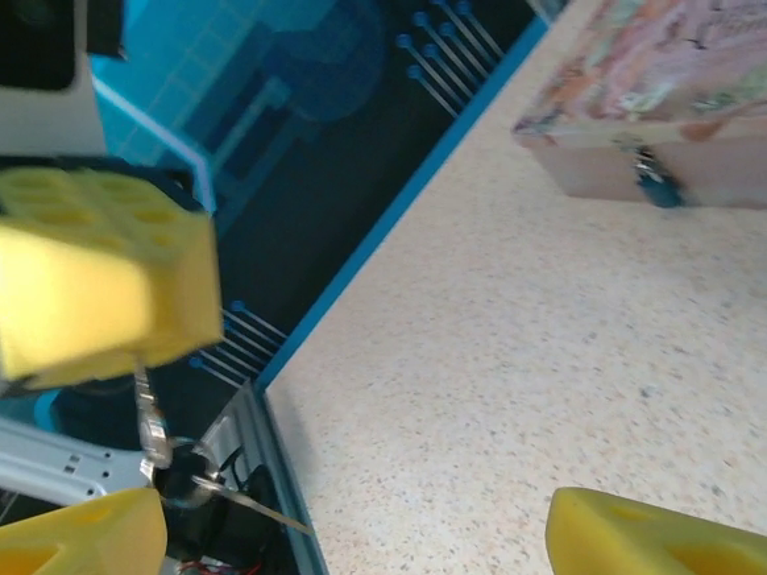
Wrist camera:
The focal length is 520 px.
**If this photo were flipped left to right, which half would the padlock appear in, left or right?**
left

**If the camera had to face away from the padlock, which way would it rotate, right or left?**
left

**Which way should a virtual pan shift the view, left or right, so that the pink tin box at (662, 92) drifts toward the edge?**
left

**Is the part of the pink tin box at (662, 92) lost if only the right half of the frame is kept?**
no

